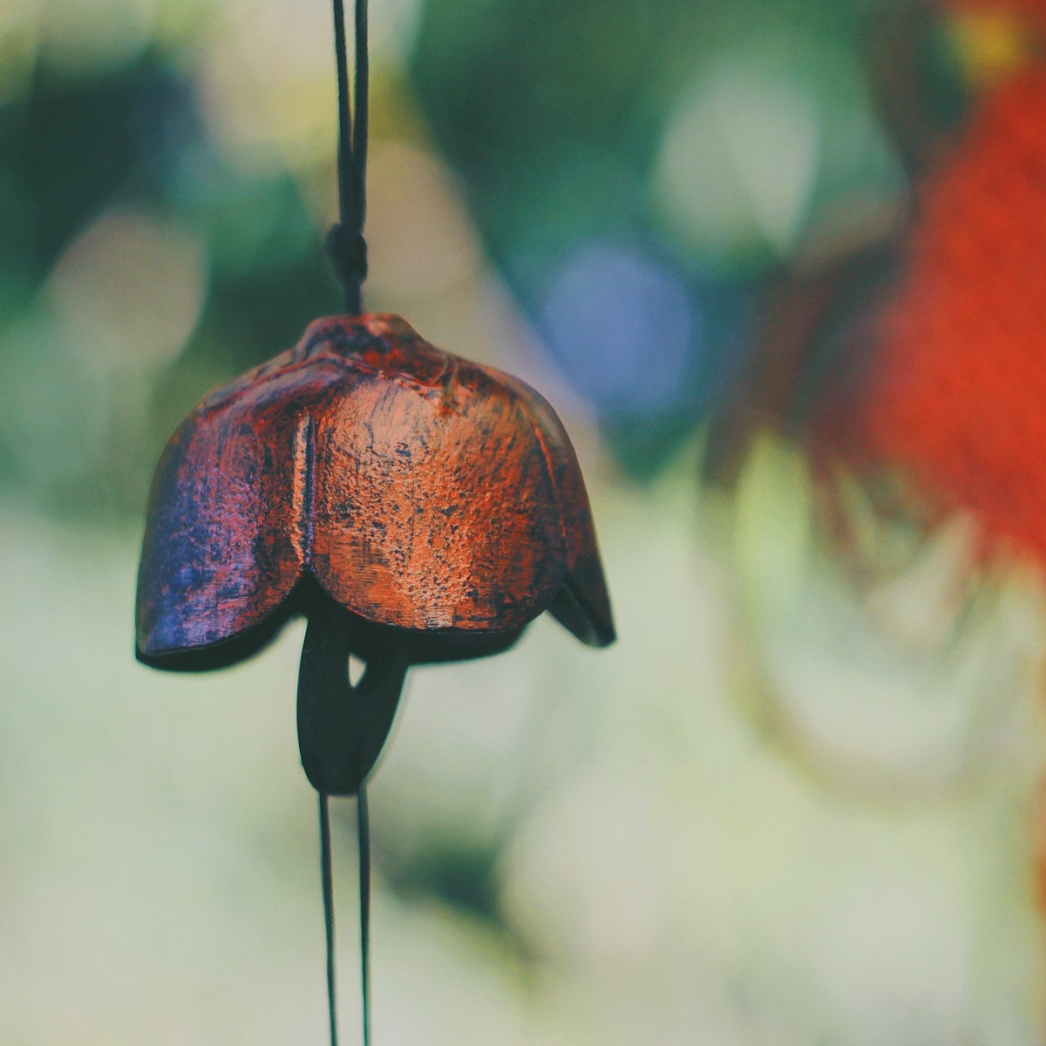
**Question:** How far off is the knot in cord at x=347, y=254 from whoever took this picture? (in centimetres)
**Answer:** I'd estimate 17.9 centimetres.

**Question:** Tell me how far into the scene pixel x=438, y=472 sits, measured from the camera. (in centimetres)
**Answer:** It's about 15.6 centimetres away.

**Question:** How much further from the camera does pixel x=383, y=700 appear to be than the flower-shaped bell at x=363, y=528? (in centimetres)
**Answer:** About 3.4 centimetres.

